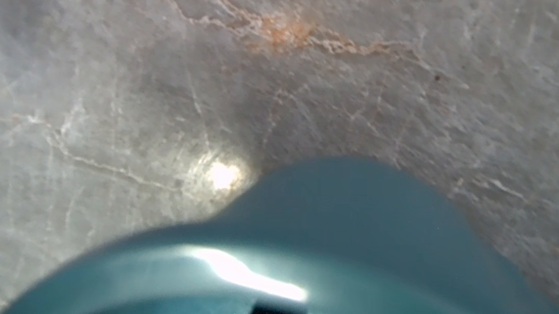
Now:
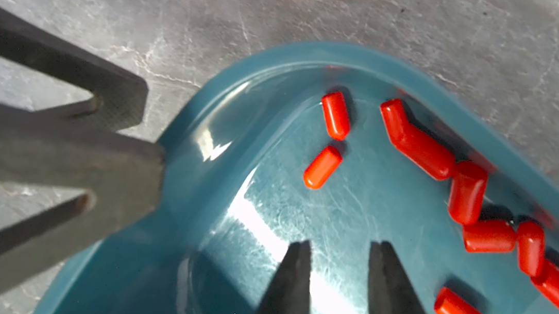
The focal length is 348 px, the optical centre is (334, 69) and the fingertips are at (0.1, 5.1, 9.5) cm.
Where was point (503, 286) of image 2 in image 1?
out of view
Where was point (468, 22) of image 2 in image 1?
[545, 101]
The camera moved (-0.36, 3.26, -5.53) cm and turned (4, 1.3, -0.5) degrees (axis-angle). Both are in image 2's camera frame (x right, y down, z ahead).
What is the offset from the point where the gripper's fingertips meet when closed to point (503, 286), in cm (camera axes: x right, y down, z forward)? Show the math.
In image 1: out of view, so can't triangulate
Depth by eye: about 13.8 cm
Right of the camera: about 6.7 cm
Down from the camera: about 8.0 cm
From the fingertips = (right, down, depth) - fingertips = (6.7, 8.0, 13.8) - (0.1, 5.1, 9.5) = (6.6, 2.9, 4.3) cm
Between the fingers? no
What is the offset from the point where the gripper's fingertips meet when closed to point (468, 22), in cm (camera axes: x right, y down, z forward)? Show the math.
In image 1: (545, 101)
Lens distortion: small
Without the rotation = (545, 101) rotated by (-4, -1.3, 0.5) degrees = (536, 127)
Disparity in y = 127 - 22 = 105 px
Pixels from centre = 127 - 69 = 58 px
Depth = (focal length * move down - pixels from centre * move ahead) / disparity = (348 * 3.26 - 58 * (-5.53)) / 105 = (1134.48 - (-320.74)) / 105 = 1455.22 / 105 = 13.9 cm
Right of the camera: about 5.3 cm
Down from the camera: about -1.7 cm
From the fingertips = (right, down, depth) - fingertips = (5.3, -1.7, 13.9) - (0.1, 5.1, 9.5) = (5.2, -6.8, 4.4) cm
Between the fingers? no
